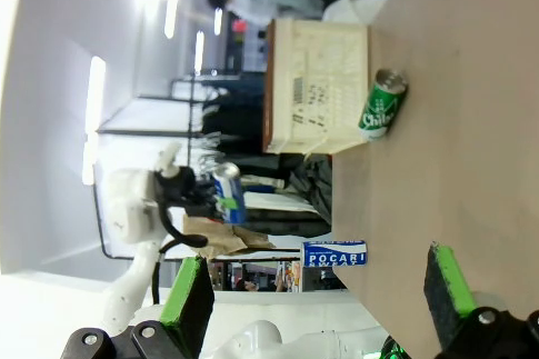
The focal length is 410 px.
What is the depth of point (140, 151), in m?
2.345
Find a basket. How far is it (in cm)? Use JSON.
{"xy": [319, 58], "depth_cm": 81.0}
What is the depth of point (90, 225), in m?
2.796
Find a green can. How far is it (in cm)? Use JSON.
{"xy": [388, 91], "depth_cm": 60.9}
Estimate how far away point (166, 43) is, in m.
4.462
